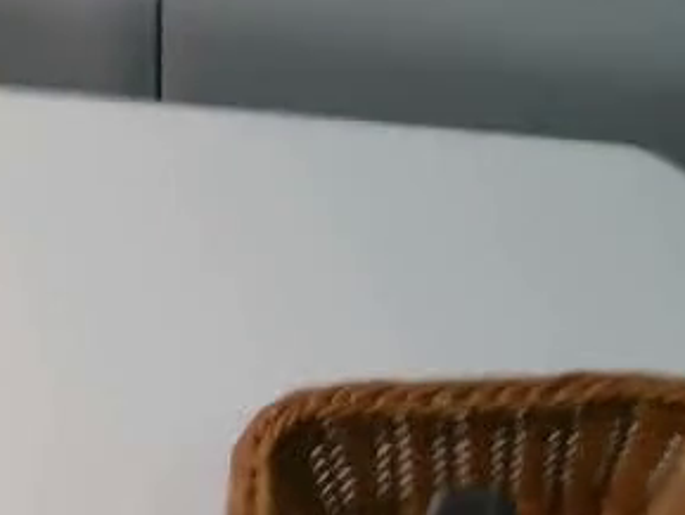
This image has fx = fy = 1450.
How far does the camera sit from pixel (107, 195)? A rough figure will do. about 69 cm
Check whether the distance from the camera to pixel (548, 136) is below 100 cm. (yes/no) yes
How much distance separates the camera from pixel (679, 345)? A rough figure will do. about 66 cm
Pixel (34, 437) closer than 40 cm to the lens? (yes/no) no
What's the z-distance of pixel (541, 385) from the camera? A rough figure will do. about 56 cm
